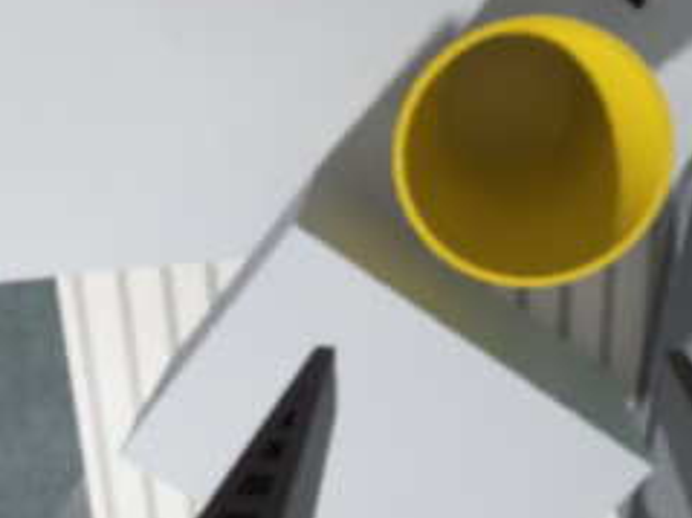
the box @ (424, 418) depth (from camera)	11.8 inches
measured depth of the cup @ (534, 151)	12.5 inches
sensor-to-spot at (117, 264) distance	14.1 inches
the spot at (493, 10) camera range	11.7 inches
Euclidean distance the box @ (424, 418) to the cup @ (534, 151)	4.6 inches
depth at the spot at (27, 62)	12.8 inches
